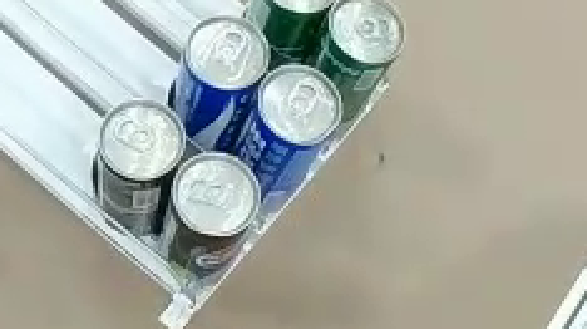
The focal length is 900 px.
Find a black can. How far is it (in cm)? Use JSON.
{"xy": [211, 194], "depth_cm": 52.2}
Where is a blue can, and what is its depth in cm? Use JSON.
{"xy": [216, 76], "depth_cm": 52.6}
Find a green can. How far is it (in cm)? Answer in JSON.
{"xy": [362, 43], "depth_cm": 55.8}
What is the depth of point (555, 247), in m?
0.717
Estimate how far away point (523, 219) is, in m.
0.717
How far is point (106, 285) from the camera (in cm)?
61.7
